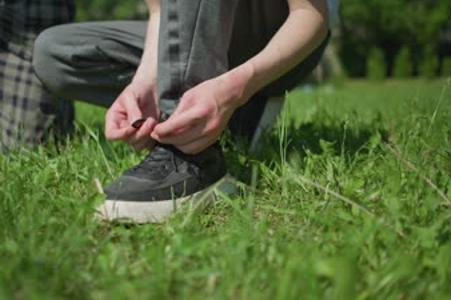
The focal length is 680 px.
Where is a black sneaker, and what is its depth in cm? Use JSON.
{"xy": [164, 184], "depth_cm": 127.0}
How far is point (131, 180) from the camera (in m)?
1.265
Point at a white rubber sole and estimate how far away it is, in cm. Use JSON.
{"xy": [163, 207], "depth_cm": 125.5}
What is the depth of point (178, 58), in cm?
131.2
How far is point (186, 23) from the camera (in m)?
1.305
